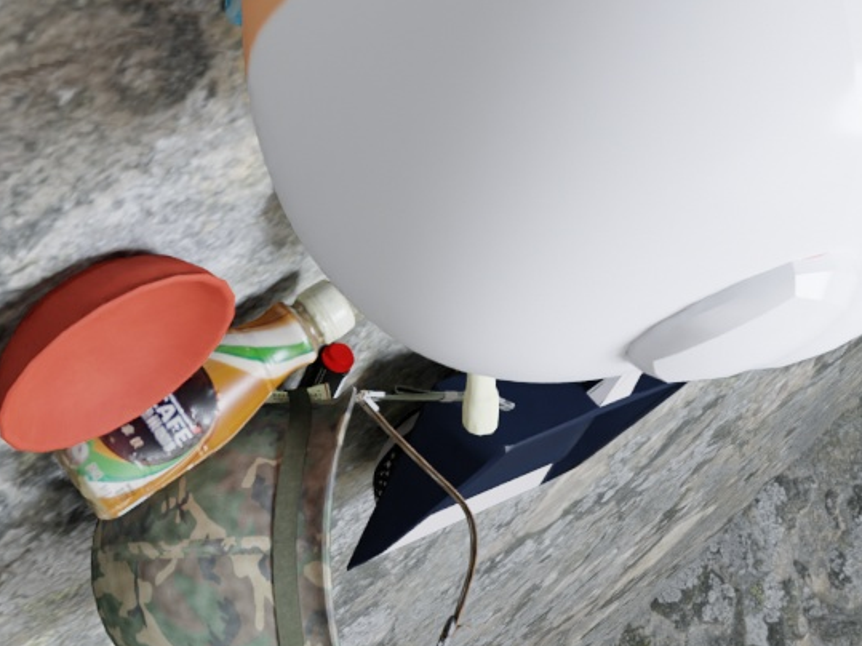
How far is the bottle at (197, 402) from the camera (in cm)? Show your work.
Edge pixels: (80, 493), (347, 300)
Physical size: about 17.5 cm
Size in the image = sqrt((347 - 80)^2 + (493 - 300)^2) = 329 px
Focal length: about 1470 px
Distance from the camera = focal length * physical size / size in the image = 1470 * 17.5 / 329 = 78.2 cm
